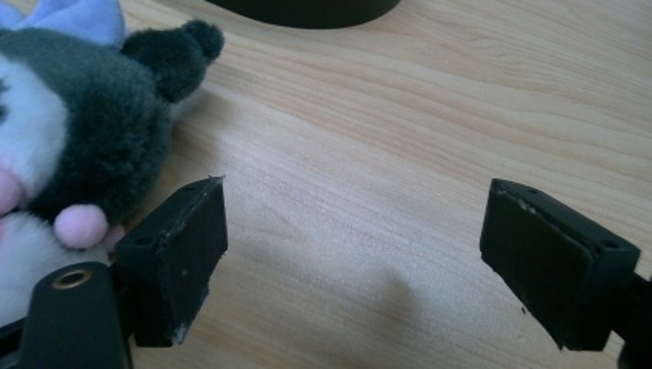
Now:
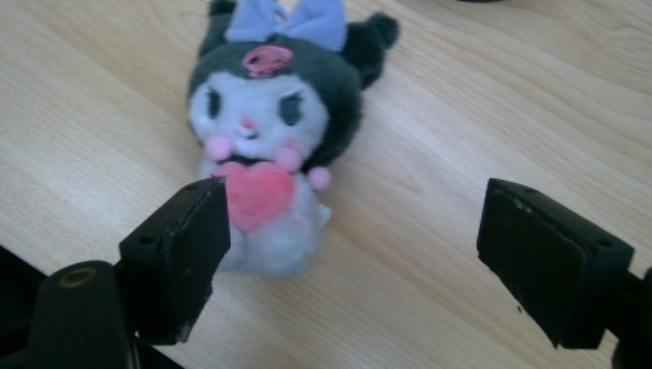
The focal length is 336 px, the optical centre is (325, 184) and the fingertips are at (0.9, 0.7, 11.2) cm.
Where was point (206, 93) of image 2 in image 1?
out of view
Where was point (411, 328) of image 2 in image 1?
out of view
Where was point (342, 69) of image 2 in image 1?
[101, 53]
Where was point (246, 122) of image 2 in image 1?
out of view
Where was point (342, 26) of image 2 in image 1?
[113, 15]
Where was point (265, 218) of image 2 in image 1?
out of view
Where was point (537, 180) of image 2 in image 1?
[454, 194]
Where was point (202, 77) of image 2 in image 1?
out of view
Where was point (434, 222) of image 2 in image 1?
[331, 277]
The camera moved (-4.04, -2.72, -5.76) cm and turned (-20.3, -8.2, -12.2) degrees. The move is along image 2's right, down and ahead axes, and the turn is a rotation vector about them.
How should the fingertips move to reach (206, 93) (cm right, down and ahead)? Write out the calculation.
Match in image 1: out of view, so can't triangulate
Depth by eye: about 12.9 cm
Right of the camera = (x - centre x) * depth / focal length = (206 - 325) * 12.9 / 336 = -4.6 cm
Down from the camera = (y - centre y) * depth / focal length = (93 - 184) * 12.9 / 336 = -3.5 cm
From the fingertips = (right, down, depth) - fingertips = (-4.6, -3.5, 12.9) - (0.9, 0.7, 11.2) = (-5.5, -4.2, 1.7) cm
Would closing now pinch that exact spot? no
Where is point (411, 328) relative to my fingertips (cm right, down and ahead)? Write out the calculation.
Match in image 1: out of view, so can't triangulate
Depth by eye: about 16.7 cm
Right of the camera = (x - centre x) * depth / focal length = (411 - 325) * 16.7 / 336 = 4.3 cm
Down from the camera = (y - centre y) * depth / focal length = (328 - 184) * 16.7 / 336 = 7.2 cm
From the fingertips = (right, down, depth) - fingertips = (4.3, 7.2, 16.7) - (0.9, 0.7, 11.2) = (3.4, 6.5, 5.5) cm
Would closing now pinch that exact spot? no
